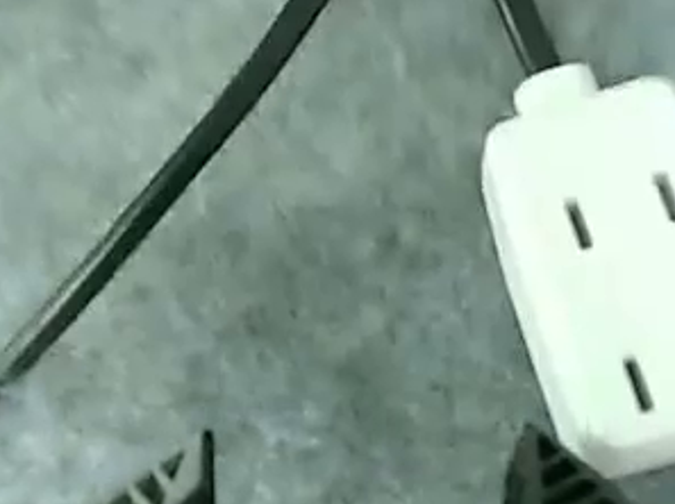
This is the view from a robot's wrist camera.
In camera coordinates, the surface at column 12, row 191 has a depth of 14.0 cm.
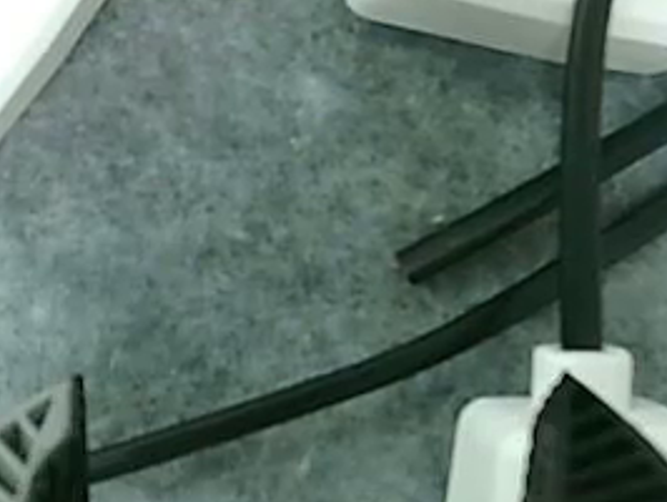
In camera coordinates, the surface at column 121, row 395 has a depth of 13.2 cm.
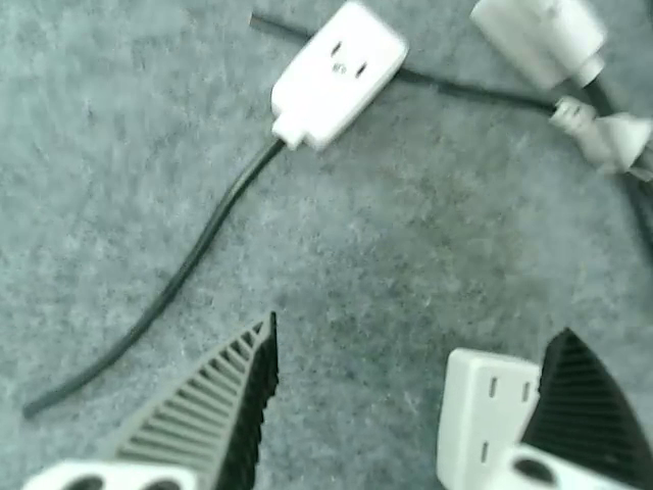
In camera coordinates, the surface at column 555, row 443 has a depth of 7.3 cm.
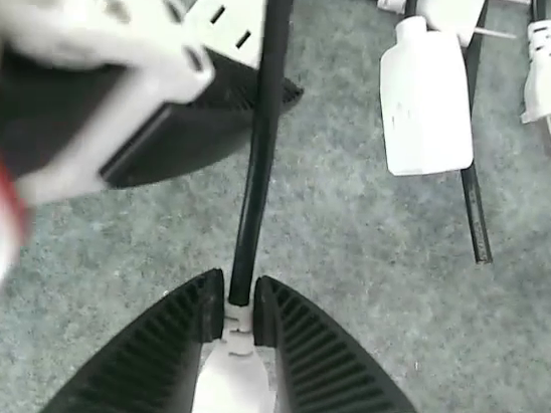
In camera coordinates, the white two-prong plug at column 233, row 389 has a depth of 13.1 cm.
